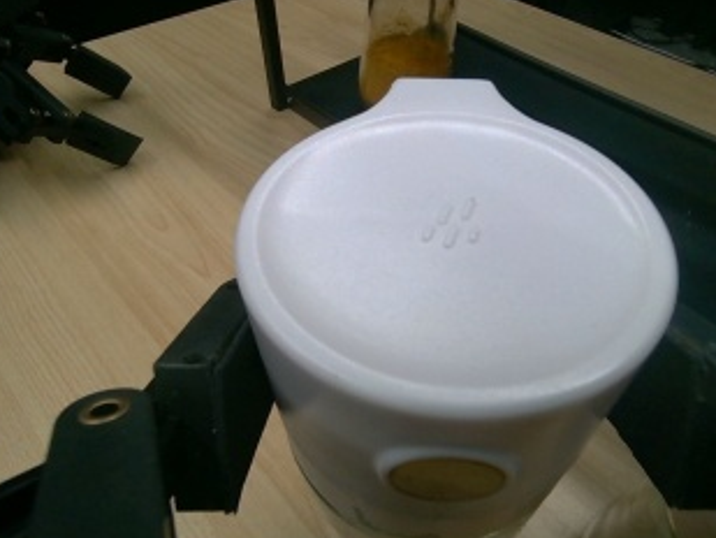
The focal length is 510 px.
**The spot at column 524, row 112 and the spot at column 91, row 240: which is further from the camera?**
spot at column 524, row 112

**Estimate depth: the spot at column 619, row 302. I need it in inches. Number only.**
2.5

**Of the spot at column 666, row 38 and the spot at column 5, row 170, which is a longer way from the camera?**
spot at column 666, row 38

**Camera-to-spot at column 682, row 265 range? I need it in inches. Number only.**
10.7

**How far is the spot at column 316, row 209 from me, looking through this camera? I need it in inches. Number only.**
2.9

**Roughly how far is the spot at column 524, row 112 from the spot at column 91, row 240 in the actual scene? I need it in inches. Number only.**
12.2

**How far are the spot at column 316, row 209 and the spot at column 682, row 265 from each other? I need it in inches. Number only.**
10.8

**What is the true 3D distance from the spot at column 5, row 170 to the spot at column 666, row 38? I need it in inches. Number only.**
90.0

